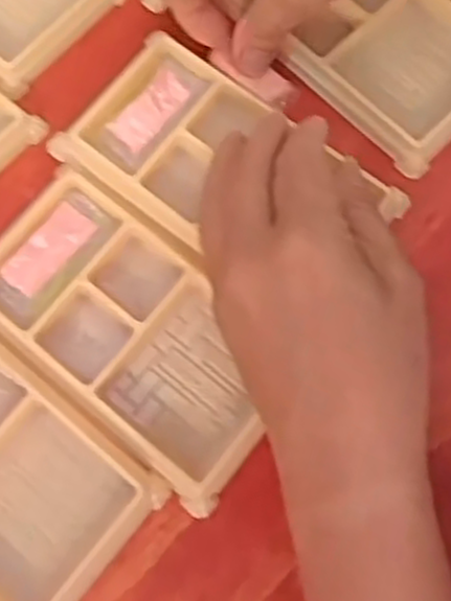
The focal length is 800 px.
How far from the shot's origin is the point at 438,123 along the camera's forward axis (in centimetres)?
36.2

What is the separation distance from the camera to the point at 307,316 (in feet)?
0.871

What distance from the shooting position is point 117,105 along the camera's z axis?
35.0 centimetres

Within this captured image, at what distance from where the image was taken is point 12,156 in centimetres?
35.0

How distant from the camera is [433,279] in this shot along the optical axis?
352 mm

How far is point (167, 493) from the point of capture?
1.063 ft

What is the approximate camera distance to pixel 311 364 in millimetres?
268

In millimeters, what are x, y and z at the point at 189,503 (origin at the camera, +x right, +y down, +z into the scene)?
(-15, 78, 324)

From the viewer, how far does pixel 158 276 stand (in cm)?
35.6

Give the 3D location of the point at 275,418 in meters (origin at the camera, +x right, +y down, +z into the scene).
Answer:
(0.017, 0.040, 0.291)

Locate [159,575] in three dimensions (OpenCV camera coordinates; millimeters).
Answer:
(-26, 103, 319)

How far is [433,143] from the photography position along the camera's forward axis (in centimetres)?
36.1

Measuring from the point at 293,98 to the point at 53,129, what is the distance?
4.37 inches
